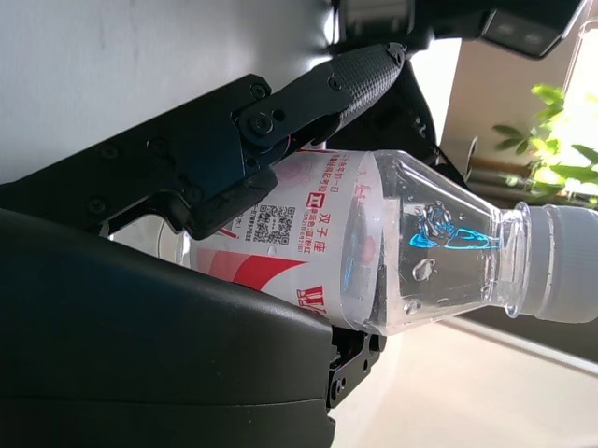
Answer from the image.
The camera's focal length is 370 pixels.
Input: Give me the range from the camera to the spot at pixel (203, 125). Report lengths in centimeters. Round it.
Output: about 8 cm
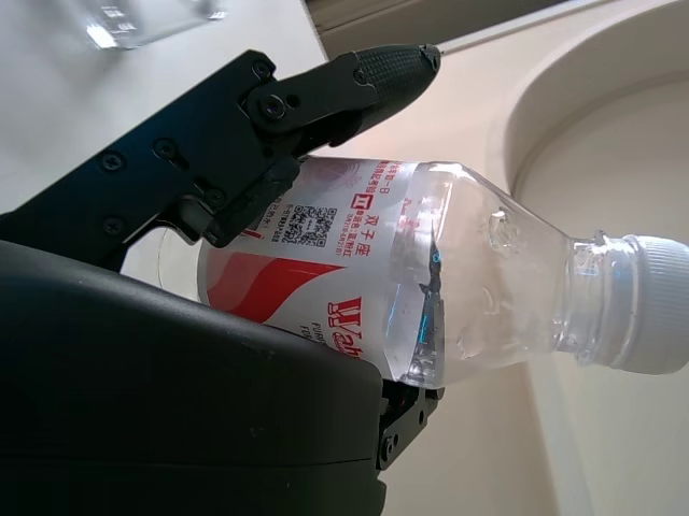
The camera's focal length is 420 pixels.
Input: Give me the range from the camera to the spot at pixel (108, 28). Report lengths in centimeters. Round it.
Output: about 30 cm
